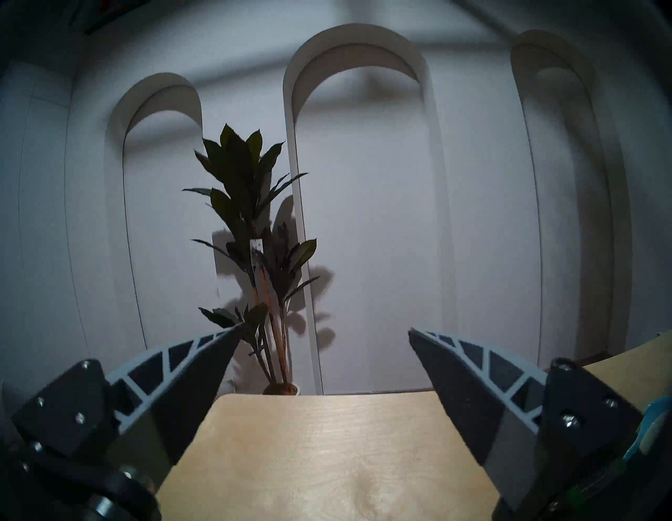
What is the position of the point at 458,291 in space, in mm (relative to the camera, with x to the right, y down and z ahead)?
(668, 169, 1305)

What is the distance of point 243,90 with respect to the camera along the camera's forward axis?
1.311 m

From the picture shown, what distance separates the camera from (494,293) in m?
1.286

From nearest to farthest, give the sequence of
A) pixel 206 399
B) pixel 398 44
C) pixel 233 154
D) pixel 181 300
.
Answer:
pixel 206 399, pixel 233 154, pixel 398 44, pixel 181 300

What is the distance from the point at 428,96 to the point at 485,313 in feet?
4.043

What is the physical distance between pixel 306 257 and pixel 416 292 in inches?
27.57

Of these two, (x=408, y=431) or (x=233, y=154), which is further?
(x=233, y=154)

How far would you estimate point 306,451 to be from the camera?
0.949ft

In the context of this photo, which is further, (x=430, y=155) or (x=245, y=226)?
(x=430, y=155)

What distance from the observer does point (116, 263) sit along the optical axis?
154.8 cm

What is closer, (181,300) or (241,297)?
(241,297)

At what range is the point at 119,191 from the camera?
5.182ft

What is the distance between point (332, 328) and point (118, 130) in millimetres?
2029

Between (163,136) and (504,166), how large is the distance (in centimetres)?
210.8

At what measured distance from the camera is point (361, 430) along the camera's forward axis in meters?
0.318

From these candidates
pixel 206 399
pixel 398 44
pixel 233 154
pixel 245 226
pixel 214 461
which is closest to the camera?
pixel 206 399

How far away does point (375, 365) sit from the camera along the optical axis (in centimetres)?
157.7

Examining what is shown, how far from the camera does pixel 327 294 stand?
1.572 metres

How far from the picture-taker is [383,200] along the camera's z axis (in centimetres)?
148.6

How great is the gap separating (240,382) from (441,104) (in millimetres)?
1934

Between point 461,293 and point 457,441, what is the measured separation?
1.163 metres

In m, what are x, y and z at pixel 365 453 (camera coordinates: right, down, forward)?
(0.040, 0.230, 0.277)

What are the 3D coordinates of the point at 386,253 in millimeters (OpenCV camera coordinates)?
(325, -32, 1512)
